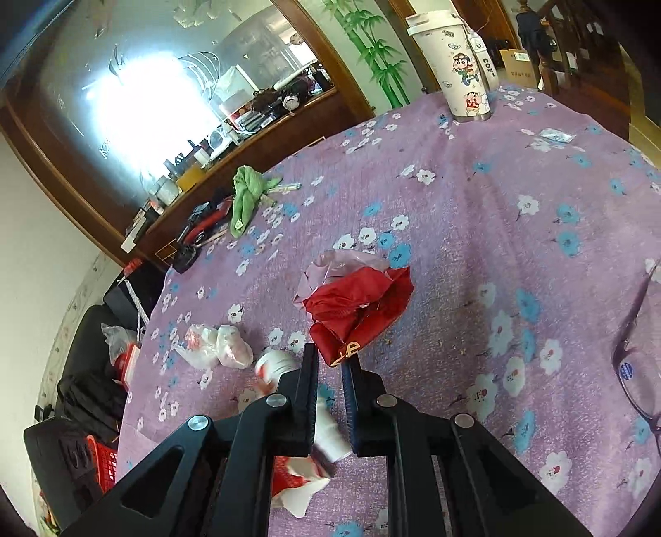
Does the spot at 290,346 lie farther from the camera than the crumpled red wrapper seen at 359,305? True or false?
True.
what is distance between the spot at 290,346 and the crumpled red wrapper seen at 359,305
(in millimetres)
131 mm.
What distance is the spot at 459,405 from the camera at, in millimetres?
123 mm.
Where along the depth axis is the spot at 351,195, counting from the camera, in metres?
0.312 m.
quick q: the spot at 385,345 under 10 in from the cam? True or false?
True.
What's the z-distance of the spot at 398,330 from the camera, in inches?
6.9 in.
